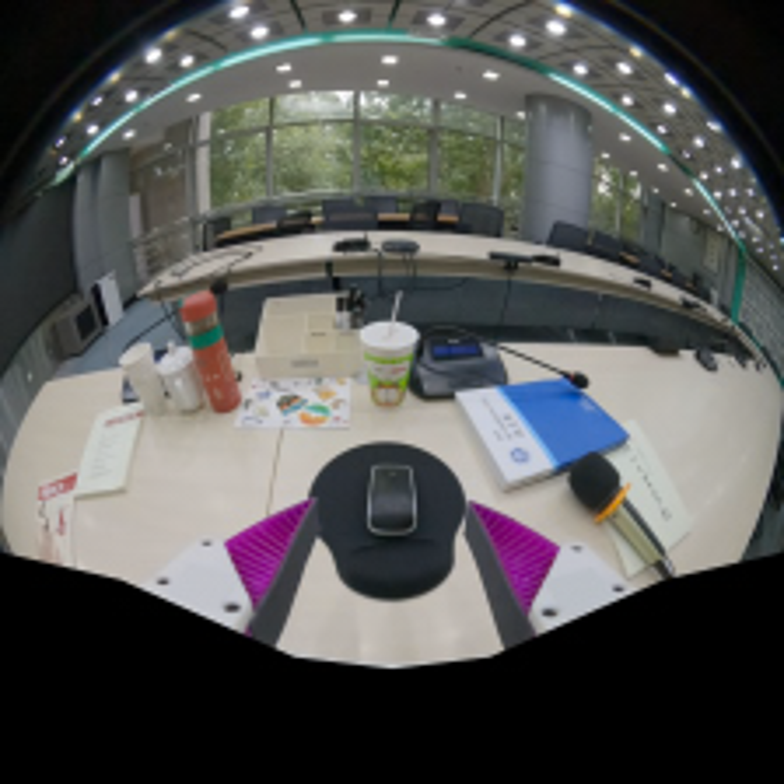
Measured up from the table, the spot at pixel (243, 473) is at 0 cm.
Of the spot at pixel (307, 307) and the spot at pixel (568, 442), the spot at pixel (568, 442) is lower.
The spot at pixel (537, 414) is 3 cm above the table.
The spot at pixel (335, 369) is 2 cm above the table.
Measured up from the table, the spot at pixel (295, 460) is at 0 cm.
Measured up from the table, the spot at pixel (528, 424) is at 3 cm.
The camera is 36 cm above the table.
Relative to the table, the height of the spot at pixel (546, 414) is 3 cm.
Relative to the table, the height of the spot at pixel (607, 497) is 6 cm.
